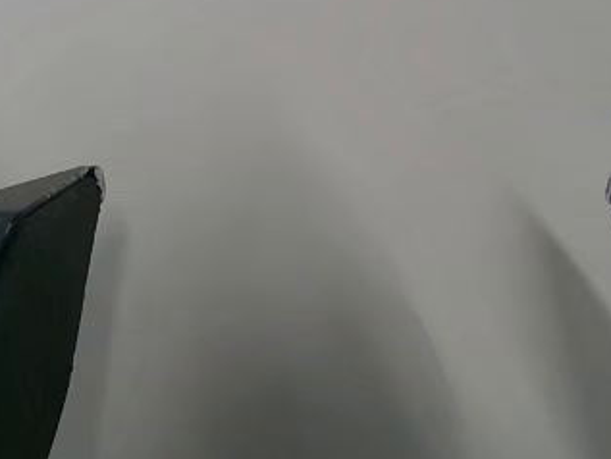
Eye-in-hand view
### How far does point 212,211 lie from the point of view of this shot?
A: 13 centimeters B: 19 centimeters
A

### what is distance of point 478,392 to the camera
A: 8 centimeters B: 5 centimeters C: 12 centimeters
C

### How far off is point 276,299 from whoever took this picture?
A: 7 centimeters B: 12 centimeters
B

